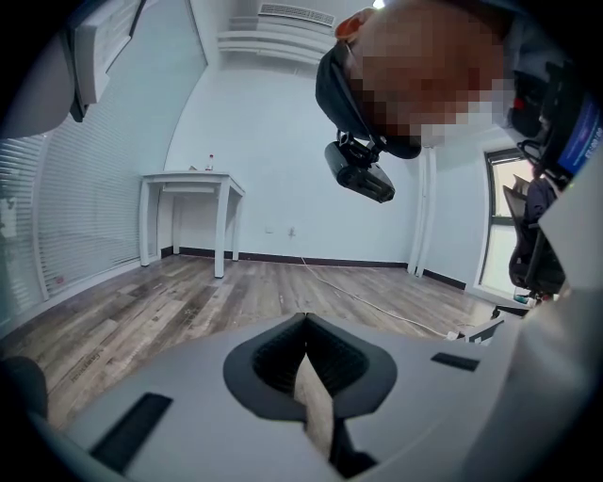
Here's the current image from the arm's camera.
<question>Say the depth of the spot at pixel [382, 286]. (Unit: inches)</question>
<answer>It's roughly 47.2 inches from the lens.</answer>
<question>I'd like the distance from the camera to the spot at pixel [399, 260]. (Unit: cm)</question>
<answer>Looks like 202.1 centimeters.</answer>
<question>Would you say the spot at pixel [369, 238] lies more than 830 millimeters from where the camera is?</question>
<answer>Yes.</answer>
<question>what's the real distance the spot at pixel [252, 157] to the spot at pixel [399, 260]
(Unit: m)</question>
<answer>Roughly 2.502 meters in a straight line.</answer>
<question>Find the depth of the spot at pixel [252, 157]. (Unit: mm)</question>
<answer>1395 millimeters.</answer>
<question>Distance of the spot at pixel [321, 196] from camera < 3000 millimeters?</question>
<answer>Yes.</answer>
